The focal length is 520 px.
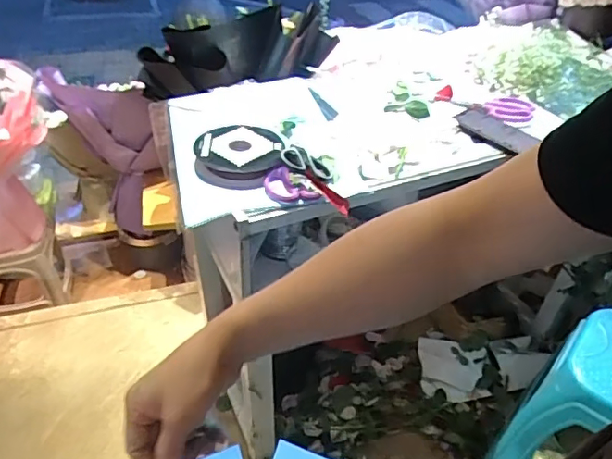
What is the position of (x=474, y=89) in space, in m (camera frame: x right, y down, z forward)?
(0.359, -0.299, 1.109)

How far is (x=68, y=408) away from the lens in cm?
134.4

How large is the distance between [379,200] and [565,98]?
1.695 ft

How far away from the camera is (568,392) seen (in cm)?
96.2

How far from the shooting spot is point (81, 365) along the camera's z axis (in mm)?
1439

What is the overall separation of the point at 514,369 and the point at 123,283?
1.305 meters

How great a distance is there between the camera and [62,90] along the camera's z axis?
1437 mm

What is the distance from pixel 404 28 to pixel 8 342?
1.572m

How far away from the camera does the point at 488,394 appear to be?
136.6 cm

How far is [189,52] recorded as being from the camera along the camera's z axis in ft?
3.746

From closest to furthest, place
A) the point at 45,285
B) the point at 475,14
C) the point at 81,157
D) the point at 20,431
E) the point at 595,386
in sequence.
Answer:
the point at 595,386 → the point at 20,431 → the point at 45,285 → the point at 81,157 → the point at 475,14

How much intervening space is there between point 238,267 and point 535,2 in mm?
1537

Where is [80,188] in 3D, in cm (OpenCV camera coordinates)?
(-89.5, -16.3, 205.0)

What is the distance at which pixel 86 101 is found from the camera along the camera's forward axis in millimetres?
1417

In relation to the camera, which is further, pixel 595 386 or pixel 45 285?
pixel 45 285

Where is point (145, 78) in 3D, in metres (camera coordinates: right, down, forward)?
(-0.394, -0.373, 1.275)

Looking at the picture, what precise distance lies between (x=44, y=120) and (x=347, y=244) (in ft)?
5.903

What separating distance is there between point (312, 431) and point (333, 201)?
2.415 ft

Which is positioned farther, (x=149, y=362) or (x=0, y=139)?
(x=149, y=362)

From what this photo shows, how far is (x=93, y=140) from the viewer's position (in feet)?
5.174

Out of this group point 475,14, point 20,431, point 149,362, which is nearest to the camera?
point 20,431

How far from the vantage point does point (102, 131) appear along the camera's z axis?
1.531 meters

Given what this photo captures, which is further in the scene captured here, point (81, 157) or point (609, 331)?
point (81, 157)
